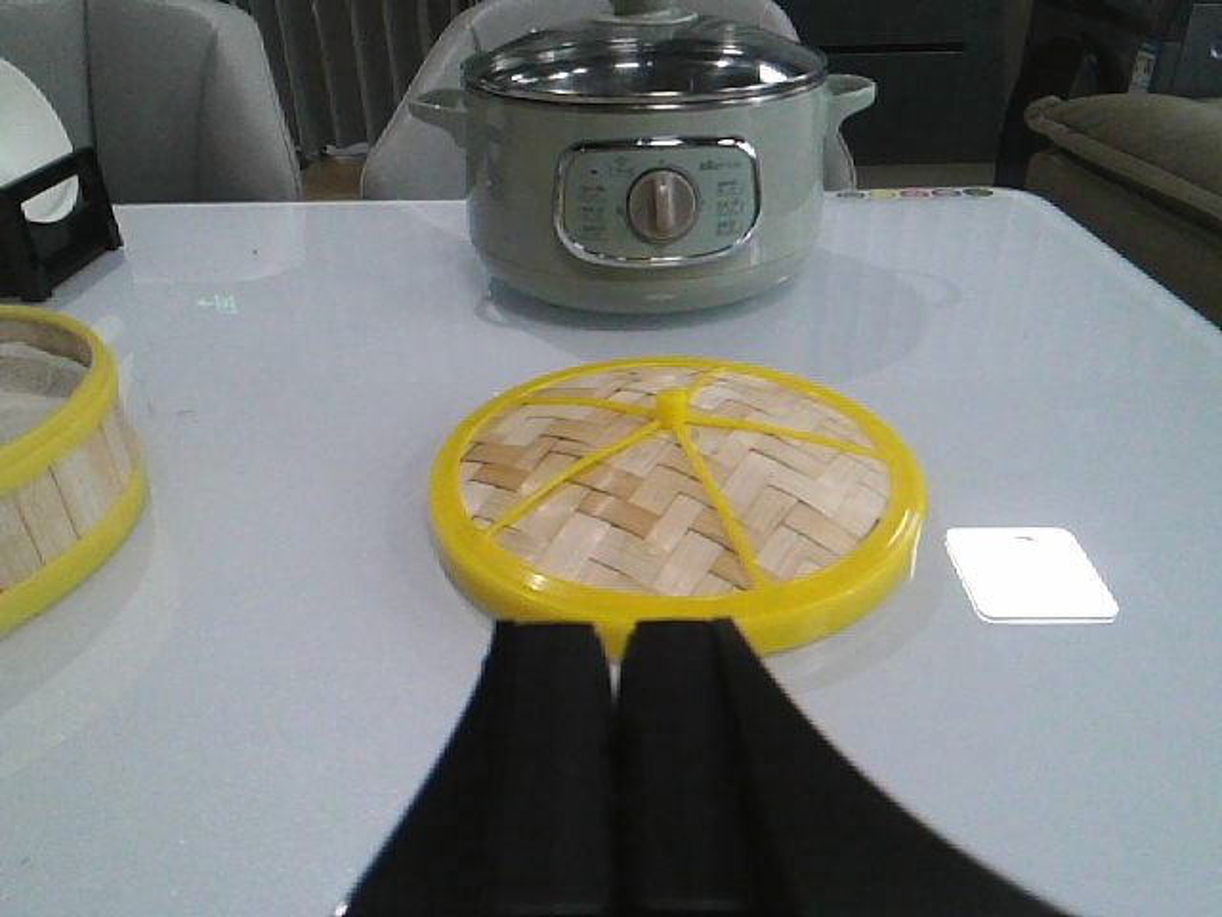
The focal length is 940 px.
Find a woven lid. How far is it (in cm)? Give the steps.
Position in the image: (617, 495)
Opposite edges: (432, 511), (923, 499)
Apparent size = √((923 − 432)² + (511 − 499)²) = 491 px
Real size ≈ 21.0 cm
Distance = focal length × real size / apparent size = 940 × 21.0 / 491 = 40.2 cm
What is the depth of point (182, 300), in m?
0.668
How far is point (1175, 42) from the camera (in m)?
1.625
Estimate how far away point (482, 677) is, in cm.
10.0
